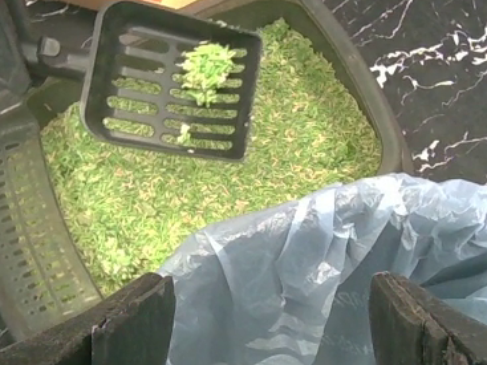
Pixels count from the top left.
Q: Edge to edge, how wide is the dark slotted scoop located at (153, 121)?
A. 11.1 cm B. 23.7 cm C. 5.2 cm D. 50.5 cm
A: A. 11.1 cm
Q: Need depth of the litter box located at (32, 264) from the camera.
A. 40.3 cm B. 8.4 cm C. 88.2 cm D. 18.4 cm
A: A. 40.3 cm
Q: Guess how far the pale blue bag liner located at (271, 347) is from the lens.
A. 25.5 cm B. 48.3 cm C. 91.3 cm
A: A. 25.5 cm
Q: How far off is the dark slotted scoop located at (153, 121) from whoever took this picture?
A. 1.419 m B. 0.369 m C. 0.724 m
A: B. 0.369 m
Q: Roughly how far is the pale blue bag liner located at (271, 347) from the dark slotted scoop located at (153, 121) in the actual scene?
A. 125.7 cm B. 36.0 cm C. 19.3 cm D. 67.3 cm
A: C. 19.3 cm
